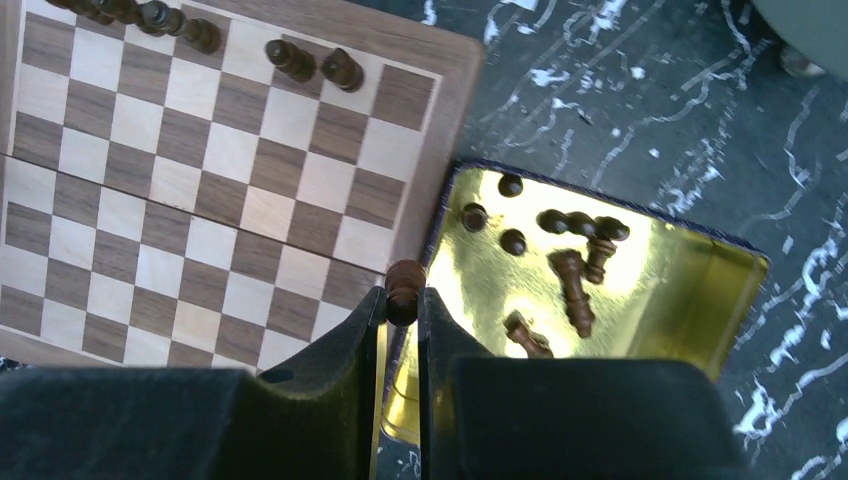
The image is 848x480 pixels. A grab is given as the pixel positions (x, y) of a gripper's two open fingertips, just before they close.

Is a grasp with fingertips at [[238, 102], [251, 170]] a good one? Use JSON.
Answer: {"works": false, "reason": "misses"}

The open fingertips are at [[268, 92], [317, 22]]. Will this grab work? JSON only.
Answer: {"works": true}

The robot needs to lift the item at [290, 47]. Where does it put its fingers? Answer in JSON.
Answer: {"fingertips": [[283, 104], [309, 19]]}

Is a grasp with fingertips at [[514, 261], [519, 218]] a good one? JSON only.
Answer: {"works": true}

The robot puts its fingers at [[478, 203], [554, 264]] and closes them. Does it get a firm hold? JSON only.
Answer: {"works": false, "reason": "blocked"}

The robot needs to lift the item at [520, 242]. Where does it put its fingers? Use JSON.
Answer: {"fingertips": [[488, 257], [536, 220]]}

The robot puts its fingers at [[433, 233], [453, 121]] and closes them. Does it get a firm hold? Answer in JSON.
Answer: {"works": false, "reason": "finger_hits_object"}

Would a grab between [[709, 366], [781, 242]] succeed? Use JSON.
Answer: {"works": false, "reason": "slips"}

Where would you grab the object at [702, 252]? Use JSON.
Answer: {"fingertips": [[547, 311], [606, 181]]}

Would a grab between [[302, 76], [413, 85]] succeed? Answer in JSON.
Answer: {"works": false, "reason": "blocked"}

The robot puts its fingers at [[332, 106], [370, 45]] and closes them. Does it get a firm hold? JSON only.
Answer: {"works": true}

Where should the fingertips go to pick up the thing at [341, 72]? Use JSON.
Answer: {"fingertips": [[332, 106], [364, 40]]}

